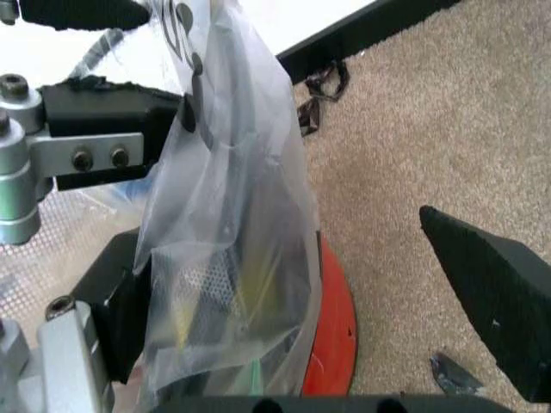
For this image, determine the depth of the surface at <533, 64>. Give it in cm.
31.2 cm or so.
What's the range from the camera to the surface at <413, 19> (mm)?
Roughly 394 mm from the viewpoint.
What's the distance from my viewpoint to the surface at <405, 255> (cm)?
Close to 31.0 cm.
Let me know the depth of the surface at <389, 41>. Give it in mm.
Depth: 412 mm.
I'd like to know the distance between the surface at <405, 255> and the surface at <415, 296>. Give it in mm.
The distance is about 35 mm.
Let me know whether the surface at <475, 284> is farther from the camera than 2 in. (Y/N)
Y
